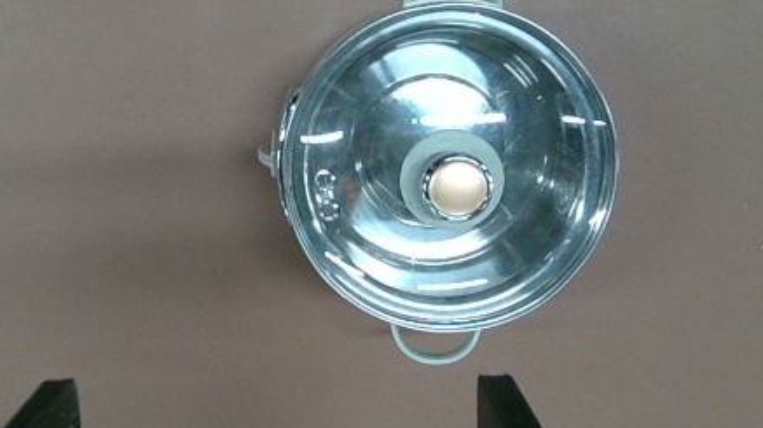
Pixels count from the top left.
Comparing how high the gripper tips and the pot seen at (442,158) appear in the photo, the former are lower.
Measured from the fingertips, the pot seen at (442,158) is 297 millimetres away.
